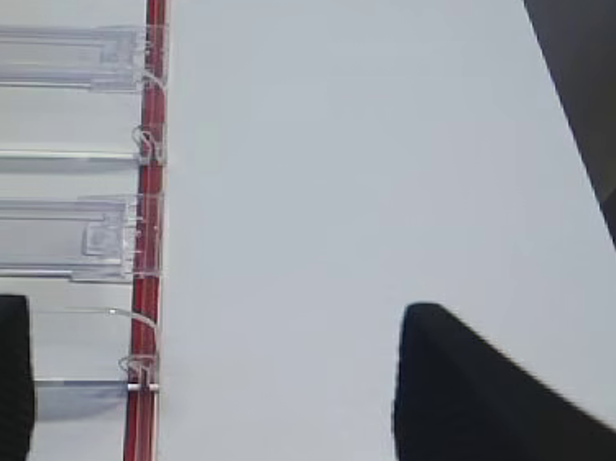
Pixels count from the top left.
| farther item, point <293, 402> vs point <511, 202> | point <511, 202> |
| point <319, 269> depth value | 33.5 centimeters |
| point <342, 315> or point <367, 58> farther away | point <367, 58> |
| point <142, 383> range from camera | 29.5 centimeters |
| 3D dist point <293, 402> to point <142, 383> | 5.6 centimeters |
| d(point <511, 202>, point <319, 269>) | 9.7 centimeters |
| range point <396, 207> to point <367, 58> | 9.4 centimeters |
